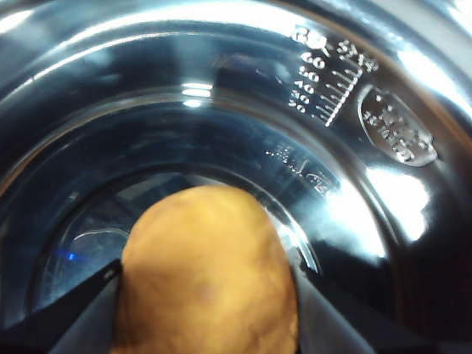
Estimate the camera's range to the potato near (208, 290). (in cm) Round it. Roughly 10 cm from the viewpoint.
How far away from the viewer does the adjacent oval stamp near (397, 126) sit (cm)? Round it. Estimated at 11 cm.
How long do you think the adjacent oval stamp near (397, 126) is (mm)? I make the adjacent oval stamp near (397, 126) about 27 mm.
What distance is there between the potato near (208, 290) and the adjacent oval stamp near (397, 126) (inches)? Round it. Straight line: 3 in.
